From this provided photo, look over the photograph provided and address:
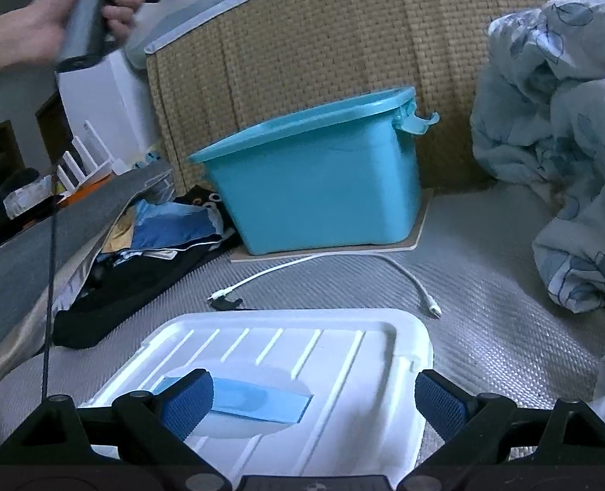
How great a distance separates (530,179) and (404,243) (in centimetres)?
16.3

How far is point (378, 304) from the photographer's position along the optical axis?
302 mm

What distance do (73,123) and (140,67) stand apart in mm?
260

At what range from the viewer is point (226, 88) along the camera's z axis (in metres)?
0.64

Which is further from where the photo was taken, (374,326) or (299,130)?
(299,130)

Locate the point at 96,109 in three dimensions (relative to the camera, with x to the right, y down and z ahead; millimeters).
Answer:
(-521, -363, 794)

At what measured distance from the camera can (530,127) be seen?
1.076 ft

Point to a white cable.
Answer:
[290, 264]

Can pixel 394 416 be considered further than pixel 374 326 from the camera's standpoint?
No

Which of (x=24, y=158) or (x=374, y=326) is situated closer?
(x=374, y=326)

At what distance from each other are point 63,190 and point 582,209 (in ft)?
3.72

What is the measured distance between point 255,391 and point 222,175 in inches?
11.04

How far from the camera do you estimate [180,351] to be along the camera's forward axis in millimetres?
297

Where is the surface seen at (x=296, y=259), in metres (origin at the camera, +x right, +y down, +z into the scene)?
(-0.007, 0.017, 0.438)

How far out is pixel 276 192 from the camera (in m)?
0.41

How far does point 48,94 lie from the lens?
3.27 metres

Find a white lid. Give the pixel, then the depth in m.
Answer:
[342, 348], 0.239 m

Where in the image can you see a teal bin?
(316, 185)

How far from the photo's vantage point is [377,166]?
0.35 metres

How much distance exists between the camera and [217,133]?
0.68 m
